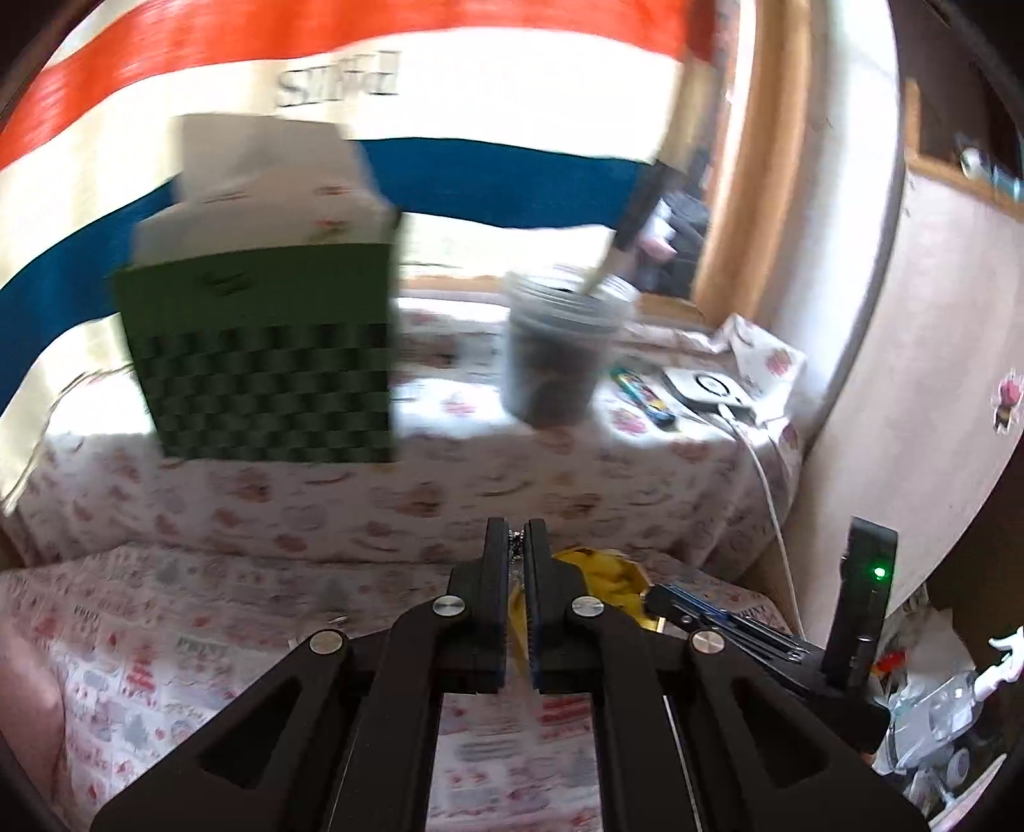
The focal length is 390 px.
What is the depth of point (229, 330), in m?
0.156
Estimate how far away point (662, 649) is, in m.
0.068
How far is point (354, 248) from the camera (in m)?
0.150
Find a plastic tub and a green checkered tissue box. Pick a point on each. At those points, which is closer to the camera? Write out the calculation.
Plastic tub: at (560, 333), depth ≈ 24.4 cm
Green checkered tissue box: at (261, 353), depth ≈ 16.8 cm
Comparison: 16.8 < 24.4
Closer: green checkered tissue box
